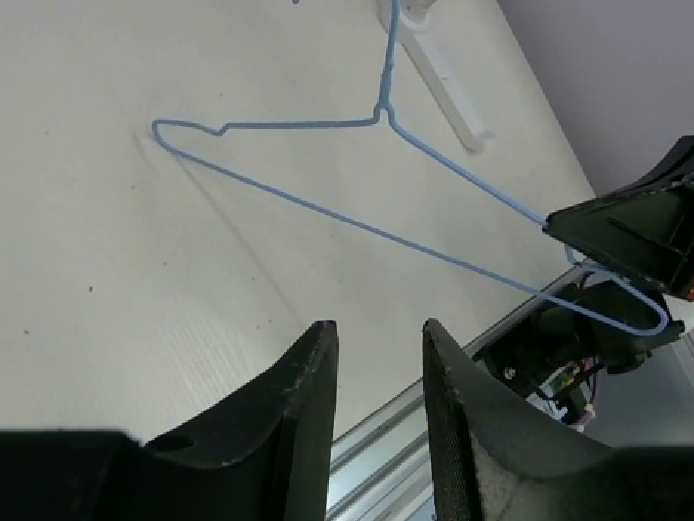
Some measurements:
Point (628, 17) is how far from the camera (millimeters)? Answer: roughly 757 mm
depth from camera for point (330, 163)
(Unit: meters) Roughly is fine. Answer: roughly 0.57 m
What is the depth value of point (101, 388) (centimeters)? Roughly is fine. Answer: roughly 40 cm
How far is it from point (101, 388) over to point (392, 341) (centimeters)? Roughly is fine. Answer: roughly 26 cm
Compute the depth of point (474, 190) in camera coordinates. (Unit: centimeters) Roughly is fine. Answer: roughly 68 cm
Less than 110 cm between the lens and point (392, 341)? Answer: yes
